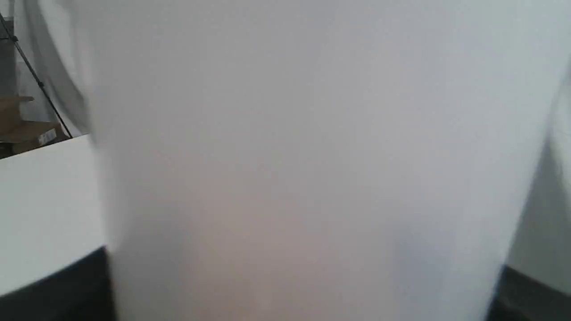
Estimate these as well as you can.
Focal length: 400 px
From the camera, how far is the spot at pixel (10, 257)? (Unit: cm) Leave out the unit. 53.5
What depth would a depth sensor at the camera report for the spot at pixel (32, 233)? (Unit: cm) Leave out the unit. 58.7
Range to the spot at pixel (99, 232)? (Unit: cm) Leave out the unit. 60.4
